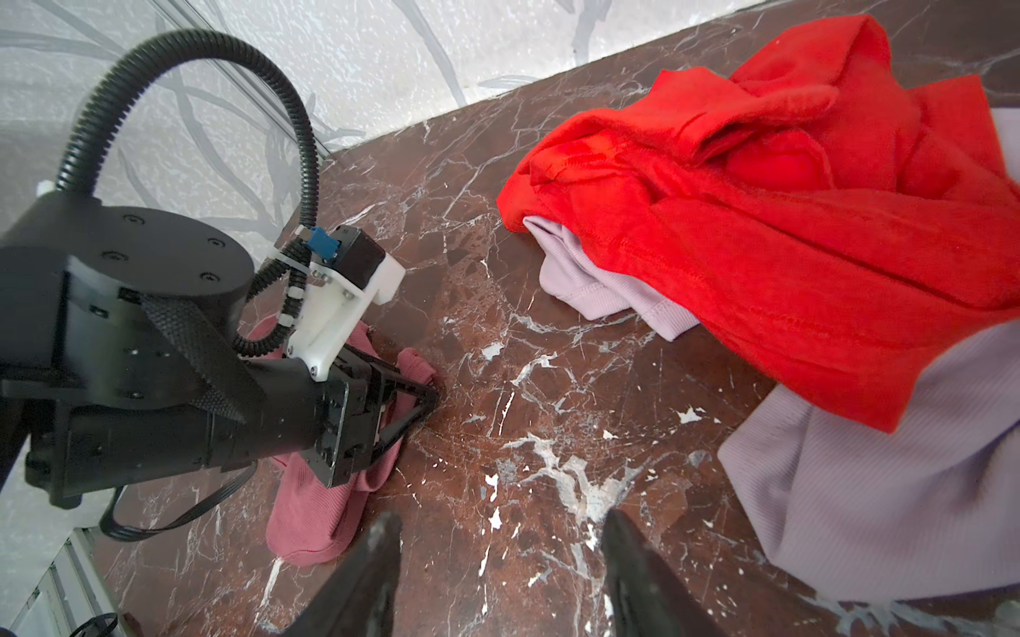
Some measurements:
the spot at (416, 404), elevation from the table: 2 cm
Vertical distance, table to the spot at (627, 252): 6 cm
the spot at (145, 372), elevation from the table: 20 cm
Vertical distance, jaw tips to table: 15 cm
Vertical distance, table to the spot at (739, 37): 0 cm
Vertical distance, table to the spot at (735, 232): 9 cm
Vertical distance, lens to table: 25 cm
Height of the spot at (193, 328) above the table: 20 cm
